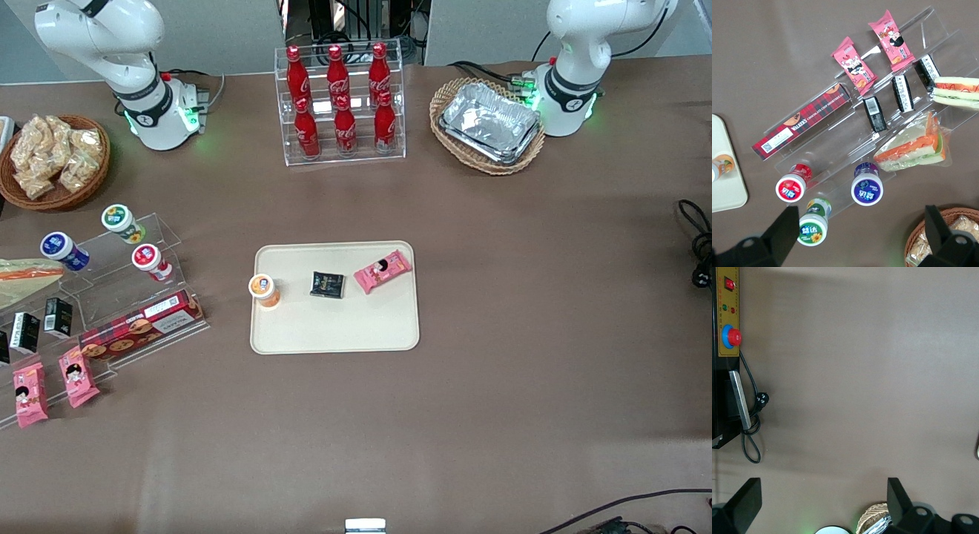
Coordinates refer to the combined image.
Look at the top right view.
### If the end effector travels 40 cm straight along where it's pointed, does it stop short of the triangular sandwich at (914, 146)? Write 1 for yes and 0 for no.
0

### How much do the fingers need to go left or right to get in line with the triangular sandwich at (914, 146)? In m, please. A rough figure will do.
0.07 m to the right

